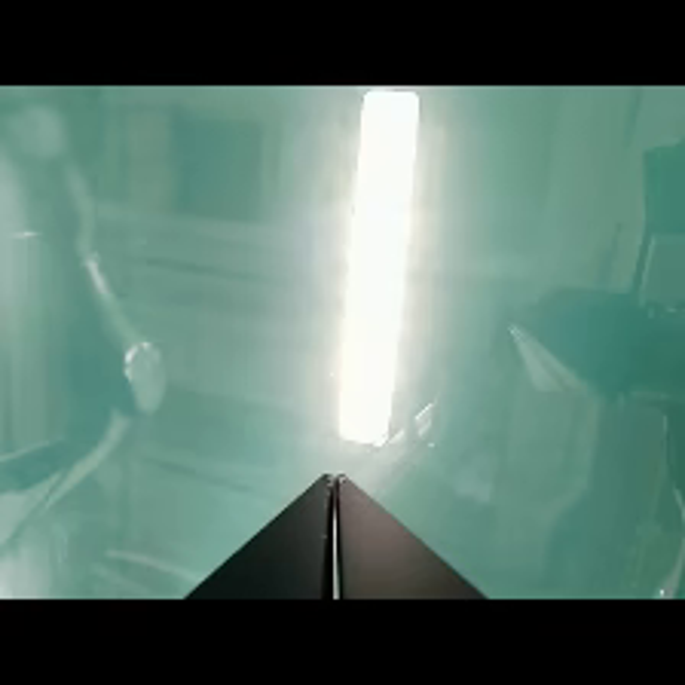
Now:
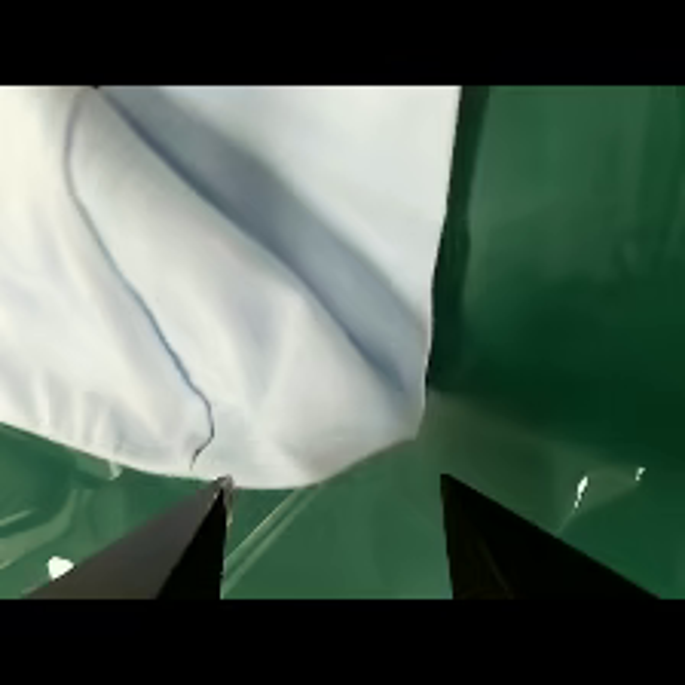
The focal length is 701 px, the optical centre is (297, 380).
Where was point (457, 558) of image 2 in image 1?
on the gripper
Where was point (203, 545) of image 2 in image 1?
on the gripper
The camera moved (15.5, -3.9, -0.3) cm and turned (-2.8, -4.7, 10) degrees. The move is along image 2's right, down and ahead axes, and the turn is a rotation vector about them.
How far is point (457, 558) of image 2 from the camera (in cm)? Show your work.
In image 1: it moves with the camera, so can't triangulate
Depth ≈ 14.9 cm
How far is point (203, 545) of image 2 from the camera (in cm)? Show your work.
In image 1: it moves with the camera, so can't triangulate
Depth ≈ 14.0 cm
